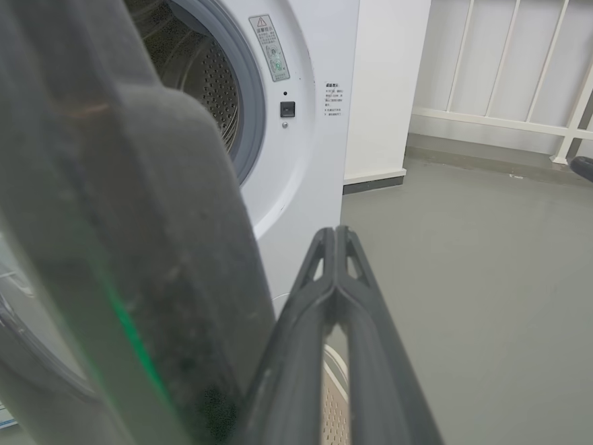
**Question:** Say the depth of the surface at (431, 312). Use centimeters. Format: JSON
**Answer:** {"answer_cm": 77.2}

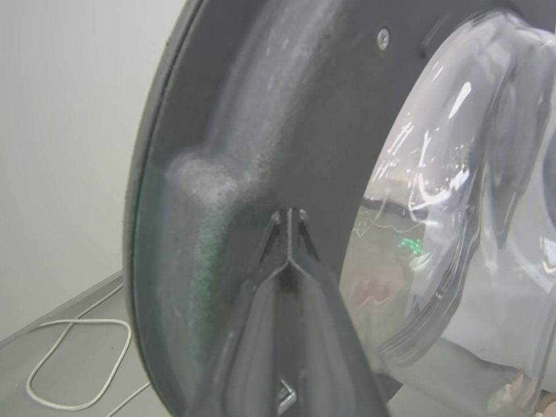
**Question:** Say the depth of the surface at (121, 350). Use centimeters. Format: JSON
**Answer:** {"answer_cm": 74.5}

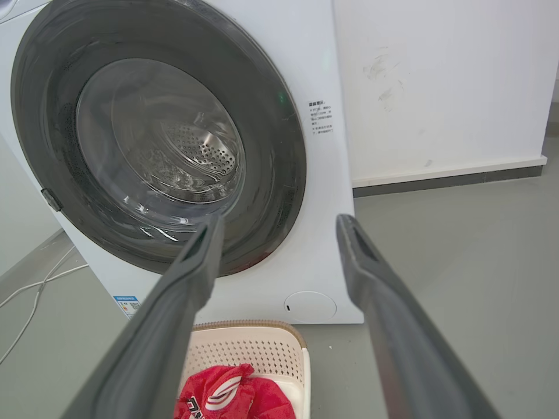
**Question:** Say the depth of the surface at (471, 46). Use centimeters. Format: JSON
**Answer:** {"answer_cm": 82.8}

